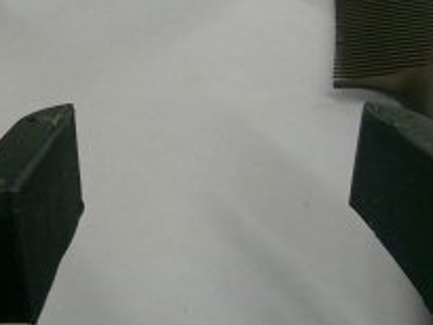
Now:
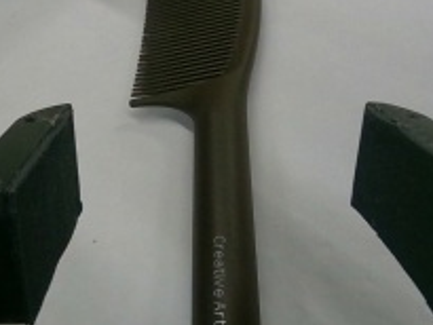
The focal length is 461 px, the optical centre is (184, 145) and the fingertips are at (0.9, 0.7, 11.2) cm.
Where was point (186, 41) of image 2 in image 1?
[383, 31]
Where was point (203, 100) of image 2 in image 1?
[412, 86]
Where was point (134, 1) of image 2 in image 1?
out of view
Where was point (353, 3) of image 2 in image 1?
out of view
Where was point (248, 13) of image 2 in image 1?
out of view
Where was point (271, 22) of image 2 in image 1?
out of view
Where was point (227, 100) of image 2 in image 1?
out of view
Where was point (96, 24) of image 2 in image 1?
[280, 10]
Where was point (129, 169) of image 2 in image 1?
[333, 144]
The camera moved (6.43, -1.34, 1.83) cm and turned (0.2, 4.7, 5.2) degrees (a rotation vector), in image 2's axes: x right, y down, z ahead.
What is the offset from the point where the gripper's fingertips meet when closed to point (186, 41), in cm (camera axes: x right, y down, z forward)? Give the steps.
Match in image 1: (383, 31)
Lens distortion: small
Corrected for the turn = (383, 31) rotated by (-0.2, -4.7, -5.2) degrees = (329, 21)
Parallax in x = 329 − 186 = 143 px
Pixels from centre = 329 − 184 = 145 px
Depth = (focal length × move right − pixels from centre × move ahead) ÷ parallax = (461 × 6.43 − 145 × 1.83) ÷ 143 = (2964.23 − 265.35) ÷ 143 = 2698.88 ÷ 143 = 18.9 cm
Right of the camera = (x − centre x) × depth ÷ focal length = (186 − 184) × 18.9 ÷ 461 = 0.1 cm
Down from the camera = (y − centre y) × depth ÷ focal length = (41 − 145) × 18.9 ÷ 461 = -4.3 cm
From the fingertips = (right, down, depth) − fingertips = (0.1, -4.3, 18.9) − (0.9, 0.7, 11.2) = (-0.8, -5.0, 7.7) cm
Between the fingers? no
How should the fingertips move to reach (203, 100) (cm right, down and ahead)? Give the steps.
Match in image 1: (412, 86)
Lens distortion: small
Corrected for the turn = (412, 86) rotated by (-0.2, -4.7, -5.2) degrees = (361, 72)
Parallax in x = 361 − 203 = 158 px
Pixels from centre = 361 − 184 = 177 px
Depth = (focal length × move right − pixels from centre × move ahead) ÷ parallax = (461 × 6.43 − 177 × 1.83) ÷ 158 = (2964.23 − 323.91) ÷ 158 = 2640.32 ÷ 158 = 16.7 cm
Right of the camera = (x − centre x) × depth ÷ focal length = (203 − 184) × 16.7 ÷ 461 = 0.7 cm
Down from the camera = (y − centre y) × depth ÷ focal length = (100 − 145) × 16.7 ÷ 461 = -1.6 cm
From the fingertips = (right, down, depth) − fingertips = (0.7, -1.6, 16.7) − (0.9, 0.7, 11.2) = (-0.2, -2.3, 5.5) cm
Between the fingers? no
